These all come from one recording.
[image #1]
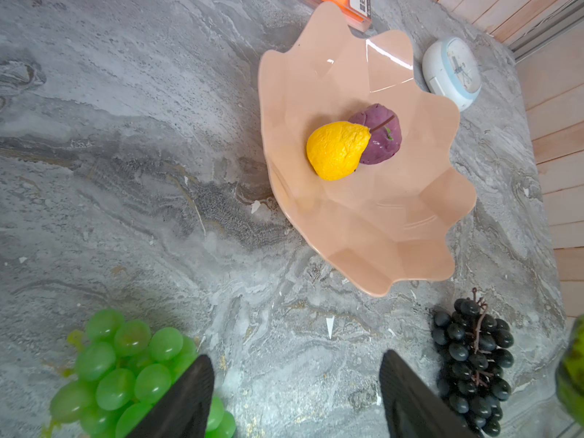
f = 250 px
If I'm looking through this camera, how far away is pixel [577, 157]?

approximately 51.3 cm

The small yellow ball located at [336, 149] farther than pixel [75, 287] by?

approximately 5.6 cm

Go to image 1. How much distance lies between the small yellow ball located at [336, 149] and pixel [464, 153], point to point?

approximately 30.2 cm

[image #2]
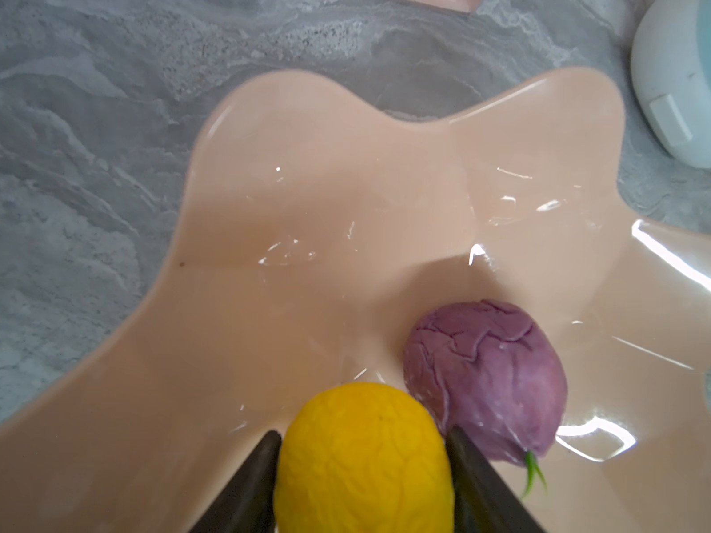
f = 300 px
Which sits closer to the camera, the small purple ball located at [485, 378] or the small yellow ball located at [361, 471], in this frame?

the small yellow ball

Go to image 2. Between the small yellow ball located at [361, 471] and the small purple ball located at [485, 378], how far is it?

approximately 4.7 cm

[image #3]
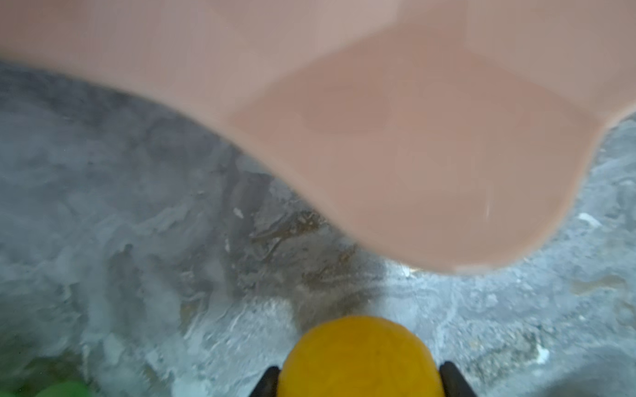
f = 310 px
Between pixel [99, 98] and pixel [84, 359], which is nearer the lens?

pixel [99, 98]

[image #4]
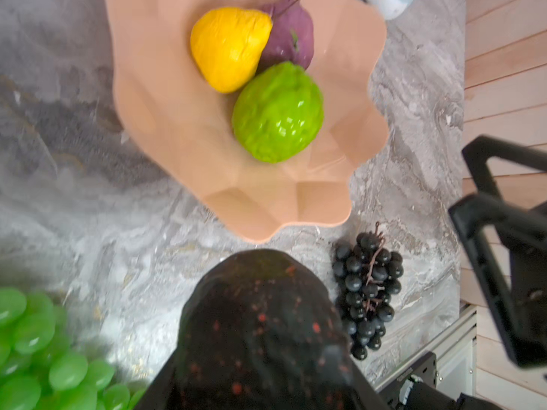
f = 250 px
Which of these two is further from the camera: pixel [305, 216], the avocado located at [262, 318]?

pixel [305, 216]

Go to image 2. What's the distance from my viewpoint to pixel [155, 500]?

approximately 8.0 cm

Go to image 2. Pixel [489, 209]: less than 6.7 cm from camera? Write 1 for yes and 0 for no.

0

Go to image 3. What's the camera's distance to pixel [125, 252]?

approximately 11.2 cm

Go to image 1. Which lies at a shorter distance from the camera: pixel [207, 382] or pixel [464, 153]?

pixel [207, 382]

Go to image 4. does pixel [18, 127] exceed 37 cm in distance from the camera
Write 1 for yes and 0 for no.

0

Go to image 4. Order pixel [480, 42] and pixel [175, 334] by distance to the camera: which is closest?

pixel [175, 334]

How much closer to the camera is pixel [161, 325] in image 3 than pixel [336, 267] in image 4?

19.7 cm

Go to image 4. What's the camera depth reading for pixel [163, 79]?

approximately 17.5 cm

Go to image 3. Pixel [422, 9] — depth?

approximately 7.2 cm

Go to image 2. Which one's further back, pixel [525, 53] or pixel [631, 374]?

pixel [525, 53]

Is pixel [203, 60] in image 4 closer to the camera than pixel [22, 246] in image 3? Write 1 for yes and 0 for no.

0

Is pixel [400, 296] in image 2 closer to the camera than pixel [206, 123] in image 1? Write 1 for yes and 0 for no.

1

